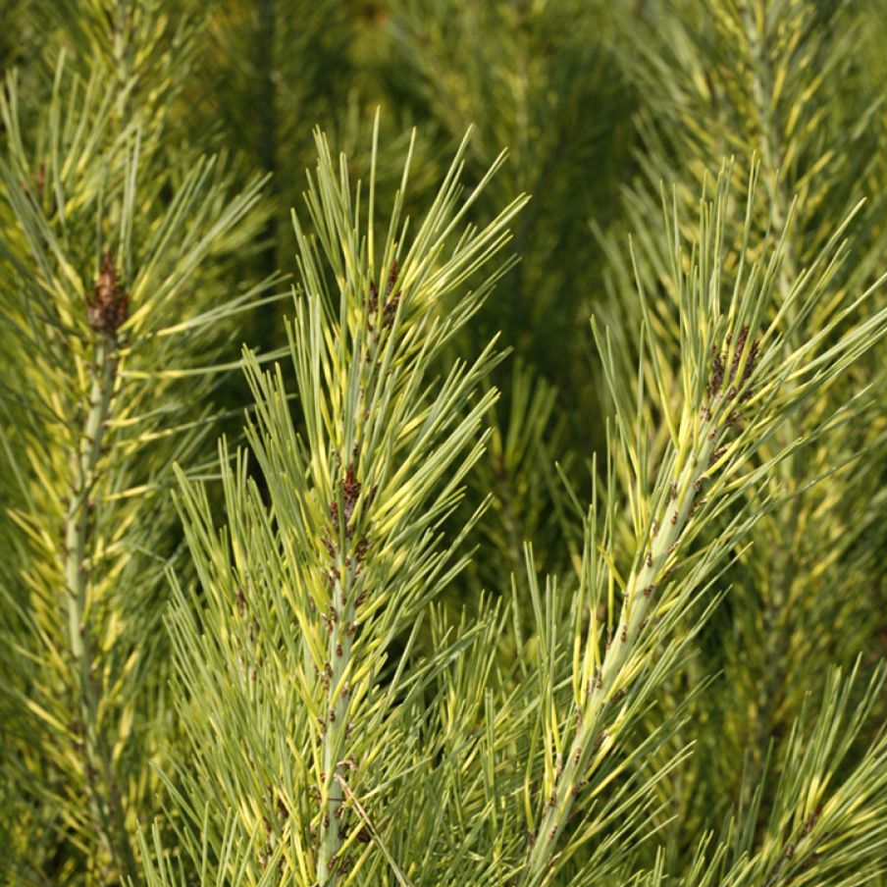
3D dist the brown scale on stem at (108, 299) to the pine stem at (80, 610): 82 mm
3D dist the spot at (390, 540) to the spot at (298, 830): 63 mm
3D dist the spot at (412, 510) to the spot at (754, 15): 223 mm
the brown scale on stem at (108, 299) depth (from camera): 485 mm
